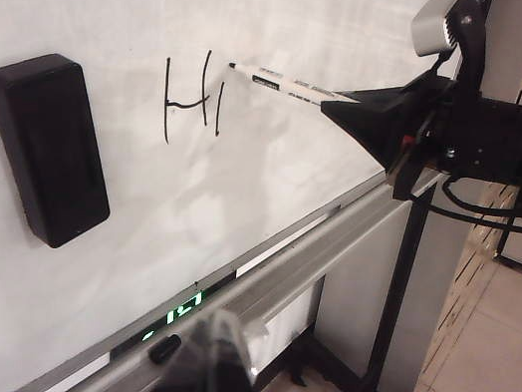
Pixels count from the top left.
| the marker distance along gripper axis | 0.309 m |
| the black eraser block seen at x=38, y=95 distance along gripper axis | 0.182 m |
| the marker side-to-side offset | Right 0.045 m |
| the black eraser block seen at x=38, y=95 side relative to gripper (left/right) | Left |
